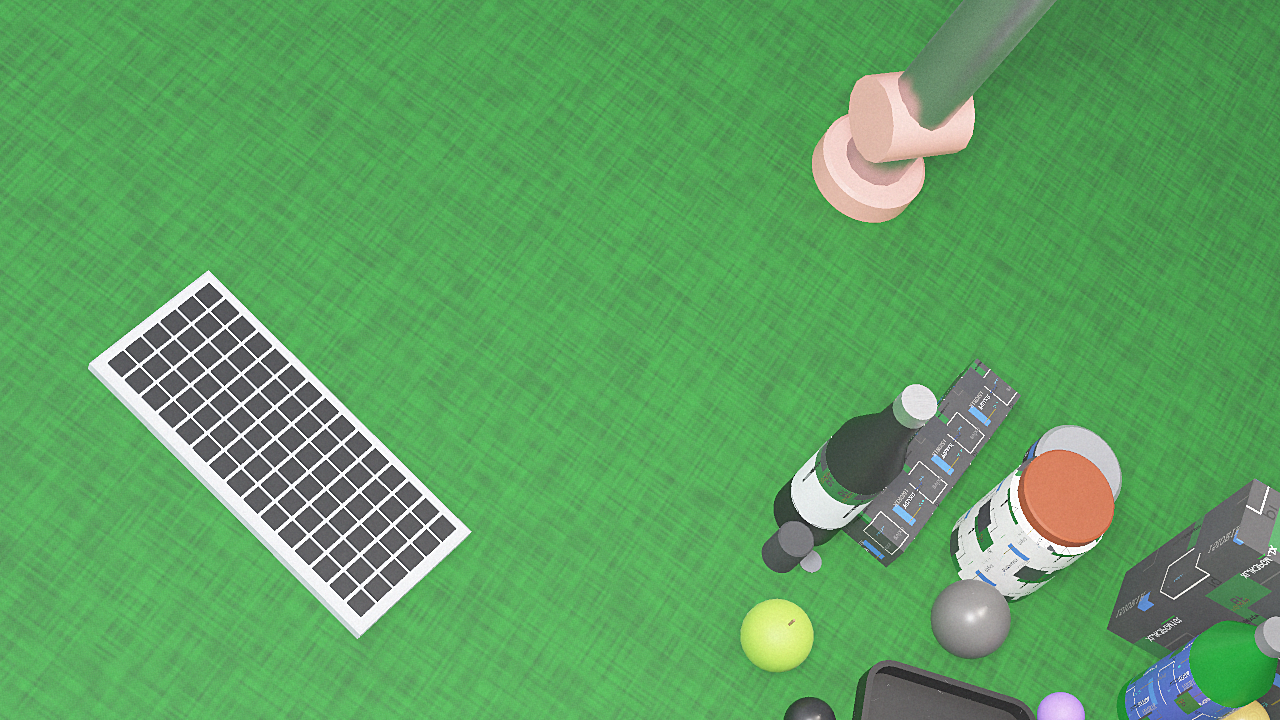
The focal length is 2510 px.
In the actual world, the keyboard at (280, 452) is how far from the coin at (811, 562), in m? Round it. Digits only.

0.5

Looking at this photo, what's the depth of the ball at (970, 619), in m? Round it. Digits only.

2.1

please estimate depth for the keyboard at (280, 452)
(in m) Round it. Digits only.

2.0

At what distance from the camera does the surface at (1056, 481) appear, in m? Round it. Digits only.

2.1

Has the bottle at (1206, 675) got more than 0.9 metres of space between it and the camera? Reply YES or NO.

YES

What's the depth to the coin at (811, 562), in m? Round it. Digits only.

2.1

